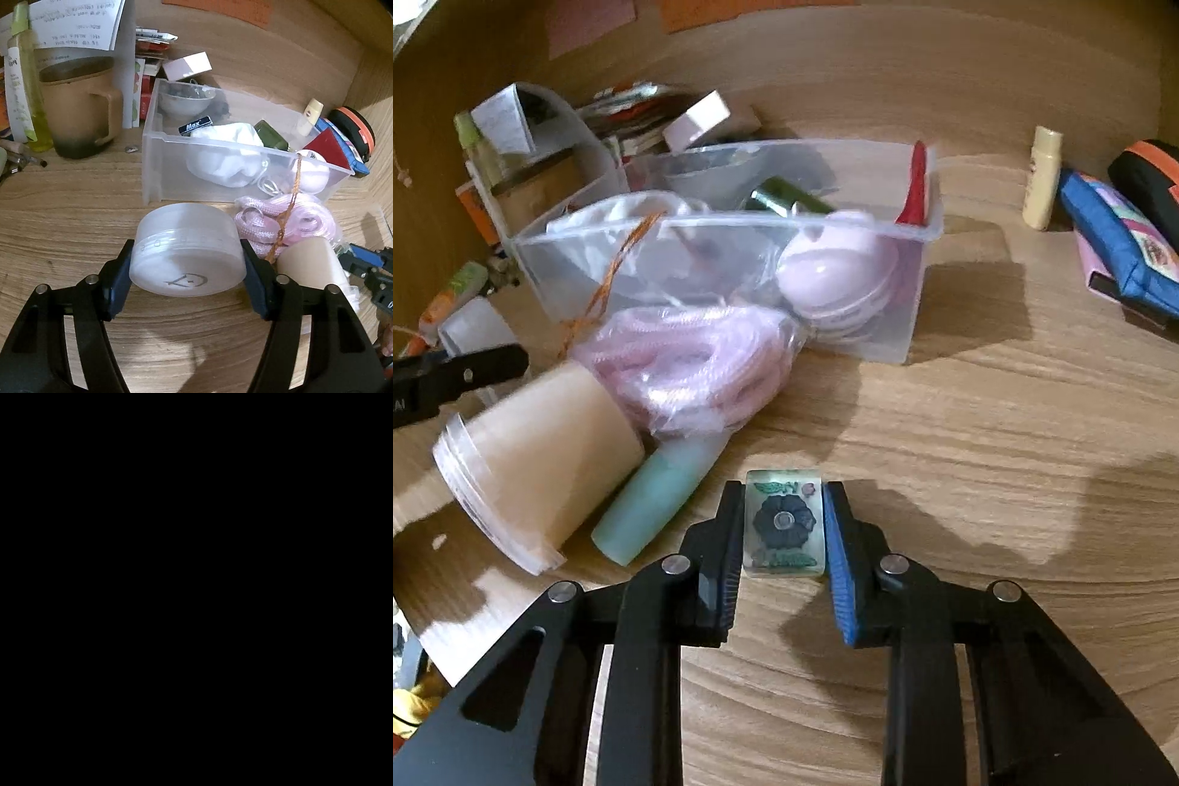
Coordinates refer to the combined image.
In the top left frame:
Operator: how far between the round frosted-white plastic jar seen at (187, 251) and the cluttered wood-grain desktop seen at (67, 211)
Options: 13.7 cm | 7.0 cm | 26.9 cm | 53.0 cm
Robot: 13.7 cm
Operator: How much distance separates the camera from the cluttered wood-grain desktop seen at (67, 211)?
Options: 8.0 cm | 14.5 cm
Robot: 14.5 cm
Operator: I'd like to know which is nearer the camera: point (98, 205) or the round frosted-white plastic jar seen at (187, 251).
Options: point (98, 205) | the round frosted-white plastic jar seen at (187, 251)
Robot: the round frosted-white plastic jar seen at (187, 251)
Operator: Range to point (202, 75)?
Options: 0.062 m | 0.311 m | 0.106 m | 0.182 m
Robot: 0.311 m
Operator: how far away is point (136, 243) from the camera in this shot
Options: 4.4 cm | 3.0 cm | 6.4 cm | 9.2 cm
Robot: 9.2 cm
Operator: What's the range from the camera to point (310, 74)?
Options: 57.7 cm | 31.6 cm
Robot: 31.6 cm
